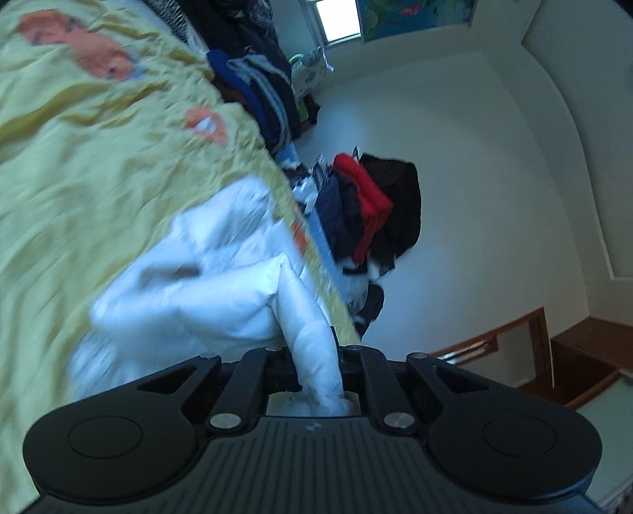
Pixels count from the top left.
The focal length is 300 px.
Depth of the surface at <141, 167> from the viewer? 9.4in, roughly.
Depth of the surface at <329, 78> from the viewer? 96.2in, roughly.
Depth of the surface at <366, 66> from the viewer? 93.0in, roughly.
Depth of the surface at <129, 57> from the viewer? 10.5in, roughly.
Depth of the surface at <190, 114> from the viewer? 14.9in, roughly.
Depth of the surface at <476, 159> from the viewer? 89.0in, roughly.
